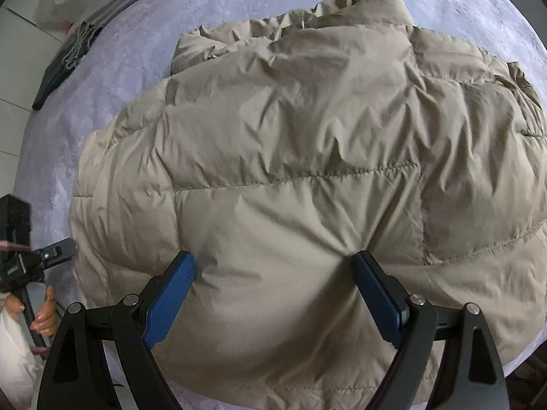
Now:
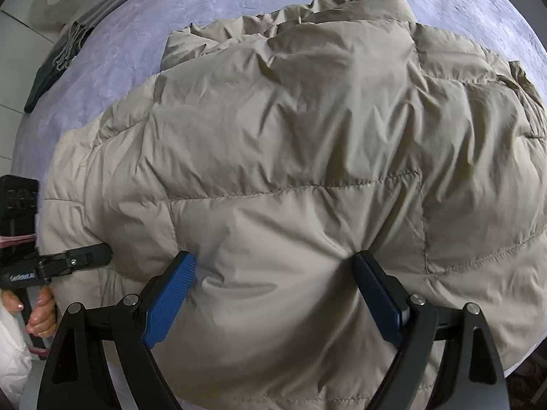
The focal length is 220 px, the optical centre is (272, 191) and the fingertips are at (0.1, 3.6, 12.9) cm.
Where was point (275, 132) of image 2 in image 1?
[274, 124]
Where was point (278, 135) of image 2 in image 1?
[277, 128]
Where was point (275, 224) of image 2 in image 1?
[272, 213]
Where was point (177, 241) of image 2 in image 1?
[179, 230]
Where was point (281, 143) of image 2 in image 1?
[279, 135]
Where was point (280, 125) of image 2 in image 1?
[279, 118]
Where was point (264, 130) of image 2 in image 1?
[264, 123]
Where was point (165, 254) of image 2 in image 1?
[167, 242]
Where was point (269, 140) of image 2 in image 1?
[268, 132]
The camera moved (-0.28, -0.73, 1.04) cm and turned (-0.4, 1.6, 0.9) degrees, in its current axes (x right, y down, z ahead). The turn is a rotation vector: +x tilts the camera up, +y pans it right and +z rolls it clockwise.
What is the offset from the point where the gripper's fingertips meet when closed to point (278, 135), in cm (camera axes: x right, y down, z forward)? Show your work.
Same point in image 1: (277, 128)
Lens distortion: small
With the camera's turn undone = (277, 128) rotated by (0.4, -1.6, -0.9) degrees = (270, 126)
Disparity in y = 126 - 135 = -9 px, too small to triangulate
Depth: about 11.2 cm
Right of the camera = (x - centre x) * depth / focal length = (278 - 272) * 11.2 / 220 = 0.3 cm
Down from the camera = (y - centre y) * depth / focal length = (135 - 191) * 11.2 / 220 = -2.9 cm
Offset = (right, down, depth) - fingertips = (0.3, -2.9, 11.2) - (0.1, 3.6, 12.9) = (0.2, -6.5, -1.7) cm
Between the fingers? no
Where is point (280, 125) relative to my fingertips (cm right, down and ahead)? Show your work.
Same point in image 1: (279, 118)
Lens distortion: small
With the camera's turn undone = (279, 118) rotated by (0.4, -1.6, -0.9) degrees = (272, 116)
Disparity in y = 116 - 125 = -9 px, too small to triangulate
Depth: about 11.2 cm
Right of the camera = (x - centre x) * depth / focal length = (280 - 272) * 11.2 / 220 = 0.4 cm
Down from the camera = (y - centre y) * depth / focal length = (125 - 191) * 11.2 / 220 = -3.4 cm
Offset = (right, down, depth) - fingertips = (0.4, -3.4, 11.2) - (0.1, 3.6, 12.9) = (0.3, -7.0, -1.7) cm
Between the fingers? no
